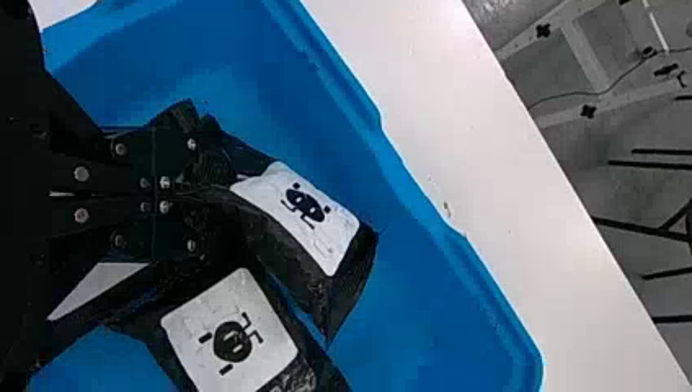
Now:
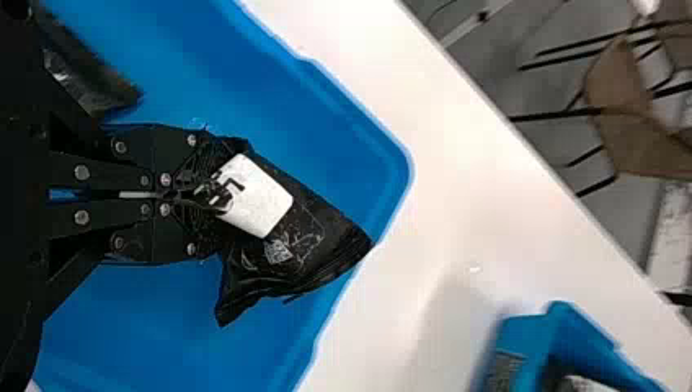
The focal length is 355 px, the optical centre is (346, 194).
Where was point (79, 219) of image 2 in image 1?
on the gripper
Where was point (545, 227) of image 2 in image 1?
out of view
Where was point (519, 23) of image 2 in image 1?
[619, 117]
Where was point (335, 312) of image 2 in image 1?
out of view
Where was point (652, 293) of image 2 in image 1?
out of view
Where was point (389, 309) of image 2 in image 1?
out of view
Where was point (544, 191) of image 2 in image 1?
[661, 376]
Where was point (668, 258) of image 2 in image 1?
out of view
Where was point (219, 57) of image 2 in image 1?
[353, 199]
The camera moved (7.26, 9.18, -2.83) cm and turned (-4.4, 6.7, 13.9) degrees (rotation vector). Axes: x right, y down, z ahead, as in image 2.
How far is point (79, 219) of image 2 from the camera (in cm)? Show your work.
Match in image 1: it moves with the camera, so can't triangulate
Depth: about 11.0 cm
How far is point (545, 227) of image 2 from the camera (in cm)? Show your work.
Match in image 1: out of view, so can't triangulate
Depth: about 47.1 cm
